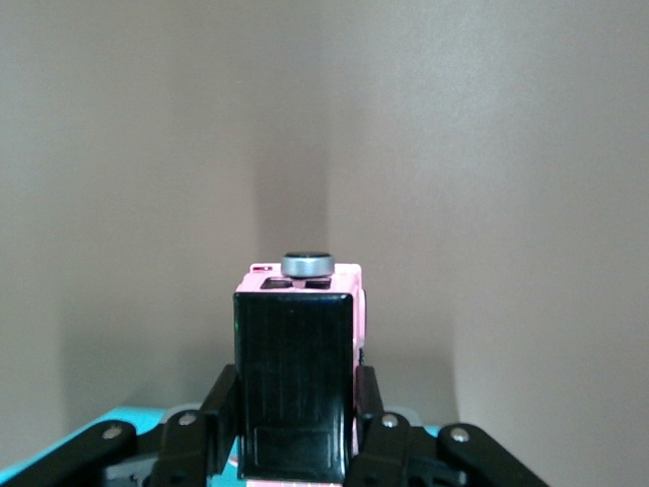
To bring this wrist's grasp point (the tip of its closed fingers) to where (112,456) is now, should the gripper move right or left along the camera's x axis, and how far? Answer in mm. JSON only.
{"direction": "left", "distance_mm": 45}

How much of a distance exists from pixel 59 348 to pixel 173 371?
100mm

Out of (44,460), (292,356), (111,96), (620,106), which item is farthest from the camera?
(111,96)

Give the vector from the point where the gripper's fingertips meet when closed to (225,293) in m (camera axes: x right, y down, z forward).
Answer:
(-0.069, -0.022, 0.144)

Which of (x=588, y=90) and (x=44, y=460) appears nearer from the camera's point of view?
(x=44, y=460)

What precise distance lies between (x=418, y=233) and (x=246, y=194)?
0.13m

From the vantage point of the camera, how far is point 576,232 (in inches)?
11.10

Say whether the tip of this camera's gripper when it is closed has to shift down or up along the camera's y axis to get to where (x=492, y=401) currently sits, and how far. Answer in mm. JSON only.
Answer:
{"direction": "down", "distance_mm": 59}

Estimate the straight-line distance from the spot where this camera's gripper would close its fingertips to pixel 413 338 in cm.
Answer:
15.5

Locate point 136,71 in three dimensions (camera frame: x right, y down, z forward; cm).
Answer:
(-14.7, -13.4, 30.0)

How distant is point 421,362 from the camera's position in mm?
299

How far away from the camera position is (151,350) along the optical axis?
1.039 ft

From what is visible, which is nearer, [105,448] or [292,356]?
[105,448]

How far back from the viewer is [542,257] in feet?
0.94

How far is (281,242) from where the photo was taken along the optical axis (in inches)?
11.86

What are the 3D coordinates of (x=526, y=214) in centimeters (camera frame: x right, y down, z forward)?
(14.5, -2.2, 28.4)

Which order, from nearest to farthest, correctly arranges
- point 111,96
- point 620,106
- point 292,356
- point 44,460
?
point 44,460, point 292,356, point 620,106, point 111,96

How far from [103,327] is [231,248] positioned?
12.7 centimetres

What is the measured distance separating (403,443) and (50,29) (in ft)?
1.25

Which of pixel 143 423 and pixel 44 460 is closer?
pixel 44 460

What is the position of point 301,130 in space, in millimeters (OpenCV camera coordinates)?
(-19, -86, 293)

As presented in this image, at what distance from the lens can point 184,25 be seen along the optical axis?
0.29m

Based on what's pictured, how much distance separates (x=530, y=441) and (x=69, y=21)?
1.574ft

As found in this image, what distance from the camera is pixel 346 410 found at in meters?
0.13

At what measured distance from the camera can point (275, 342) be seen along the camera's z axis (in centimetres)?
13.2

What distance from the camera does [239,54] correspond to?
11.51 inches

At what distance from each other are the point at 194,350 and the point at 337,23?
0.895 feet
